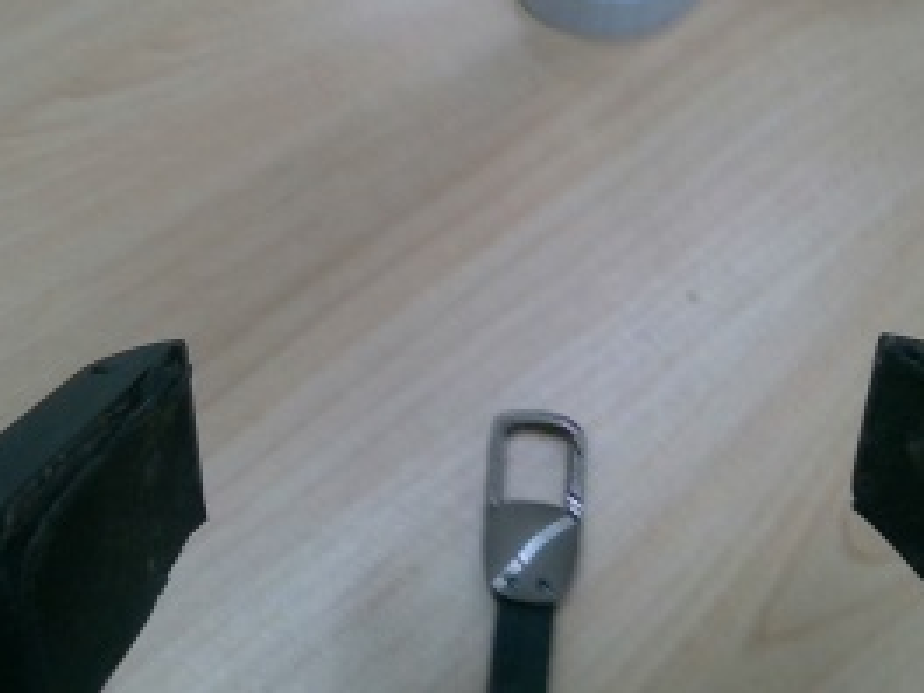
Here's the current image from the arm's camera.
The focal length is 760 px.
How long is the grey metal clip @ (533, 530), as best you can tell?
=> 4.3cm
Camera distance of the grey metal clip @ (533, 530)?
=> 16.4cm
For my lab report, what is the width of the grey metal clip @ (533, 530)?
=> 2.1cm
